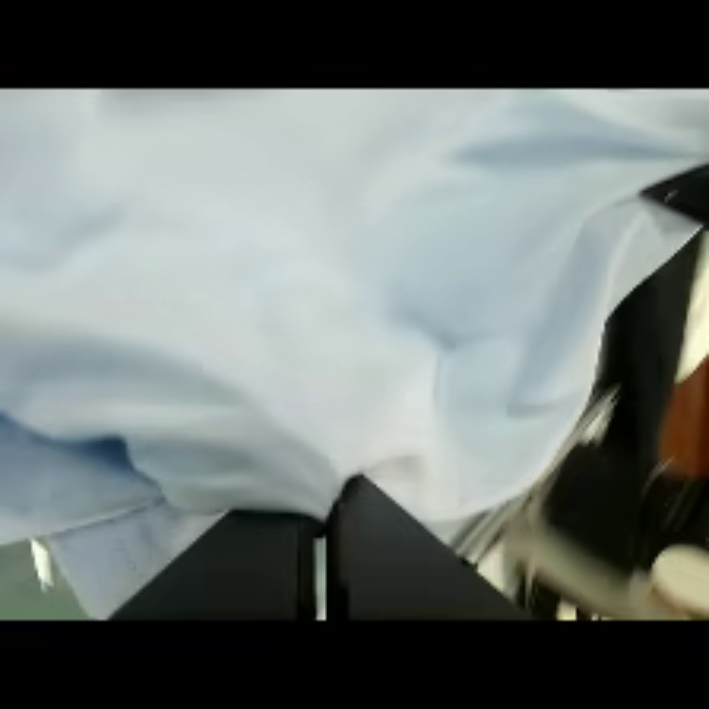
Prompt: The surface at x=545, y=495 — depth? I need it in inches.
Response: 23.8 inches

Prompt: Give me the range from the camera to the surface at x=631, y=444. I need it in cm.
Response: 71.7 centimeters

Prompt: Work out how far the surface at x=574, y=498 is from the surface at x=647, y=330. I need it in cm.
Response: 18.0 centimeters

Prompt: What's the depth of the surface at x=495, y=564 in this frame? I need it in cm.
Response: 58.5 centimeters

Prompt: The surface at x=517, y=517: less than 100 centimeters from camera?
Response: yes

